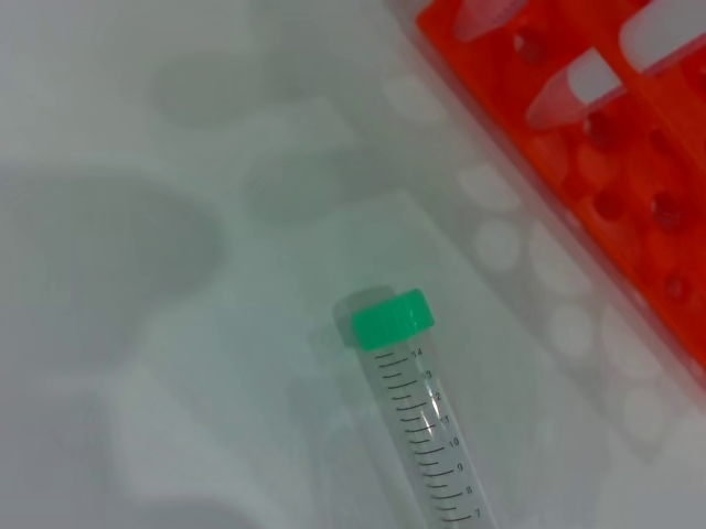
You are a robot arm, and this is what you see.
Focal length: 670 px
Which is closer to where the photo was taken from, the surface at <171, 291> or the surface at <578, 144>? surface at <171, 291>
Work out how far the surface at <505, 402> is from the camera's viewpoint. [centimetres] Digits only. 18.9
Is the surface at <519, 418> farther from the camera than the surface at <54, 164>? yes
Please give distance of the surface at <505, 402> from the surface at <562, 216>. [centimetres] Digits only. 6.1
Could you check which is nearer to the camera, the surface at <562, 216> or the surface at <377, 490>? surface at <377, 490>
